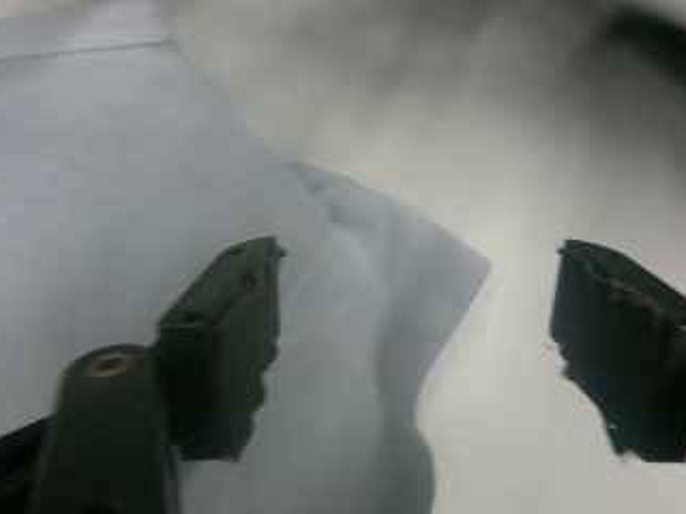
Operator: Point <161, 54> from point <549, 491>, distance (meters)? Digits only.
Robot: 0.236
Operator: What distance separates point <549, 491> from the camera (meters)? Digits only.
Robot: 0.158
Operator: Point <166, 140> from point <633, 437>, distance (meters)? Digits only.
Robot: 0.187
